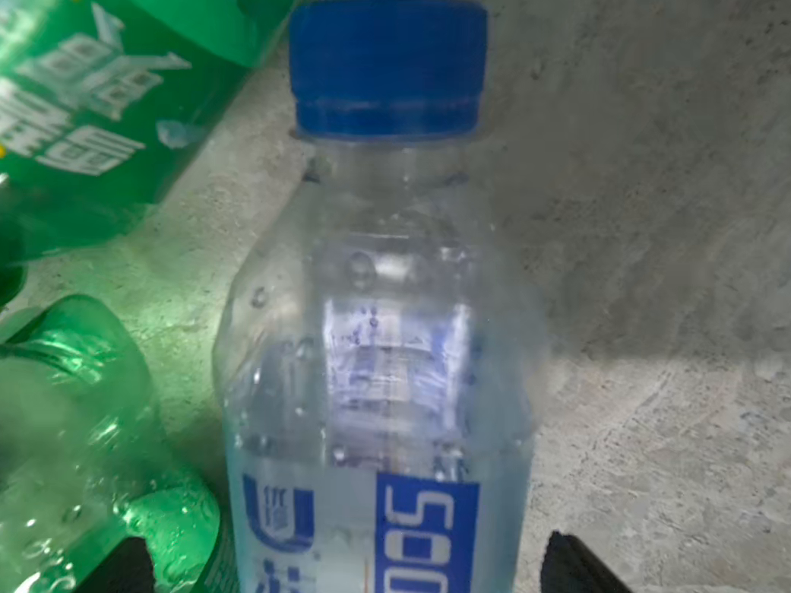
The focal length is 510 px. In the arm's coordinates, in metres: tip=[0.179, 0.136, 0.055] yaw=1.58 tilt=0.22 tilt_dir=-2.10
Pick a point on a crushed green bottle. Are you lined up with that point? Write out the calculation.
Crushed green bottle: at (22, 455)
Where the gripper would land: (340, 565)
Offset right in the image ≈ -0.070 m
Offset up in the image ≈ 0.009 m
Image right, in the arm's axes = (cos(yaw), sin(yaw)) = (cos(1.58), sin(1.58)) = (-0.009, 1.000)
Image up, in the arm's axes = (-sin(yaw), cos(yaw)) = (-1.000, -0.009)
Move = offset right × image right + offset up × image up = -0.070 × (-0.009, 1.000) + 0.009 × (-1.000, -0.009) = (-0.008, -0.070) m
Target = tip + move = (0.179, 0.136) + (-0.008, -0.070) = (0.171, 0.066) m
Length of the move = √((-0.008)² + (-0.070)²) = 0.070 m
Lined up (within 0.02 m)? 0.070 ≥ 0.02, so no
